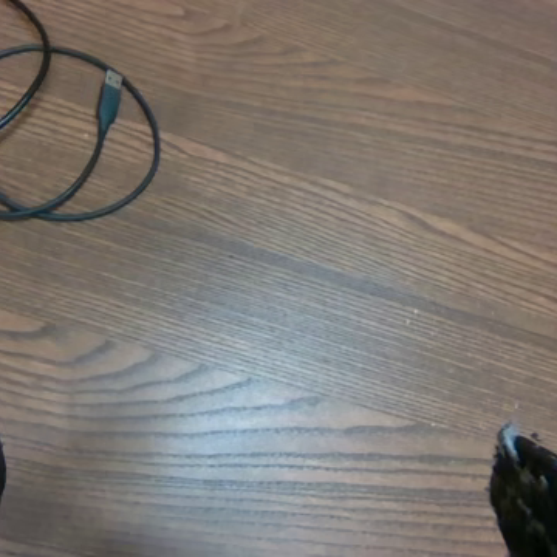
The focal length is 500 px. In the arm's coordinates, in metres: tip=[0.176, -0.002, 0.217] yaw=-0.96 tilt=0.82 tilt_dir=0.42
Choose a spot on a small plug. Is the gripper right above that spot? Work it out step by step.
Small plug: at (107, 110)
Spot straight below the gripper: (173, 458)
Gap right in the picture ~ -0.065 m
Gap up in the picture ~ 0.241 m
Picture right, in the arm's axes = (cos(yaw), sin(yaw)) = (cos(-0.96), sin(-0.96)) = (0.574, -0.819)
Picture up, in the arm's axes = (-sin(yaw), cos(yaw)) = (0.819, 0.574)
Move = gap right * picture right + gap up * picture up = -0.065 * (0.574, -0.819) + 0.241 * (0.819, 0.574) = (0.160, 0.192) m
Target = tip + move = (0.176, -0.002) + (0.160, 0.192) = (0.336, 0.190) m
Length of the move = sqrt(0.160**2 + 0.192**2) = 0.250 m
Lined up (within 0.02 m)? 0.250 >= 0.02, so no
